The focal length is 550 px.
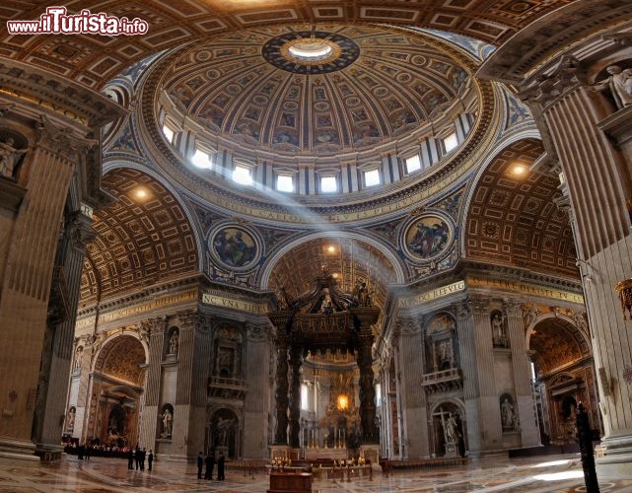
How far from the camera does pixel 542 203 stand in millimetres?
24844

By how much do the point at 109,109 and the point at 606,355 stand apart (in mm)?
12533

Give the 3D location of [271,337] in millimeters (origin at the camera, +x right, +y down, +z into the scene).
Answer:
(-2322, 4772, 28984)

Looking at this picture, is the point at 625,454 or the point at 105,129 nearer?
the point at 625,454

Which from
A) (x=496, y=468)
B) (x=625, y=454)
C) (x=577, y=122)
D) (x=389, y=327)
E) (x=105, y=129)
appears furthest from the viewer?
(x=389, y=327)

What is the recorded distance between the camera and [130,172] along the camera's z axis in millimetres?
24062

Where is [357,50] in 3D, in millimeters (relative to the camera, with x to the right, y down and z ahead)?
(2009, -9496, 26875)

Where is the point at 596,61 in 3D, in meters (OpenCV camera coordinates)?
(5.61, -3.71, 11.10)

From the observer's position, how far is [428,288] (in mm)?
26875

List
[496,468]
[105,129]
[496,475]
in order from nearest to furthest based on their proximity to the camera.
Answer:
1. [496,475]
2. [496,468]
3. [105,129]

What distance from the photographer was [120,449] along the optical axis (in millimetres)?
25875

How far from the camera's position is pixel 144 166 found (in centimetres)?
2441

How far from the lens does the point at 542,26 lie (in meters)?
11.4

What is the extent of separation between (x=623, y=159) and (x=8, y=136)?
13.1m

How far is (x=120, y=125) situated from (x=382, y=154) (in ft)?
48.3

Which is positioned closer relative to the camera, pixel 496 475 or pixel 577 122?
pixel 577 122

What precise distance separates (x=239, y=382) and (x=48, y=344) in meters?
12.7

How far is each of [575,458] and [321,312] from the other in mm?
9453

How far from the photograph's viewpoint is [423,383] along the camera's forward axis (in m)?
25.5

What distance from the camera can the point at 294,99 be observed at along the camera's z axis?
3066 cm

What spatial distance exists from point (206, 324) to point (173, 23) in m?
16.5

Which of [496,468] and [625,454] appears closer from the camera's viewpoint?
[625,454]

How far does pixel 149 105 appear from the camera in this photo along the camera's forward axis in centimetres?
2327
